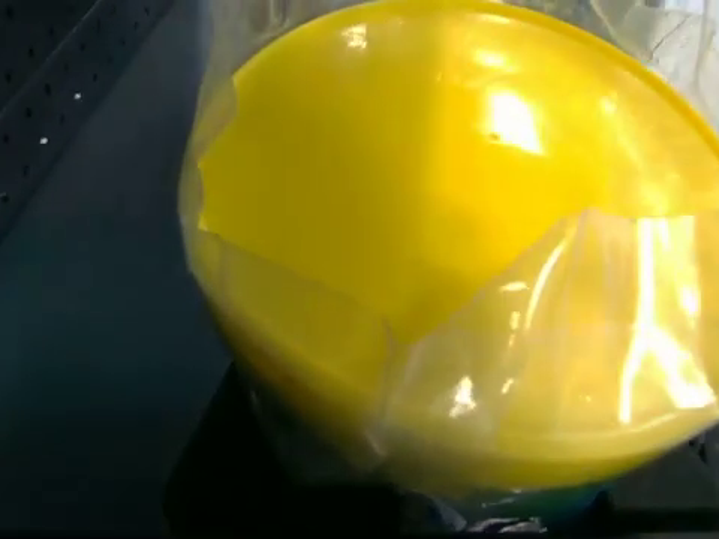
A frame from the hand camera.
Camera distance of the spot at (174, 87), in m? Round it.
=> approx. 0.41m
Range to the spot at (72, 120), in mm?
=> approx. 361mm
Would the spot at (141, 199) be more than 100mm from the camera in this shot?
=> yes
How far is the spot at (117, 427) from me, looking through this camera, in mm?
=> approx. 240mm
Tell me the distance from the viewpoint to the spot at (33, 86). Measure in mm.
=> approx. 324mm
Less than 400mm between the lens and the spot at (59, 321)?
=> yes
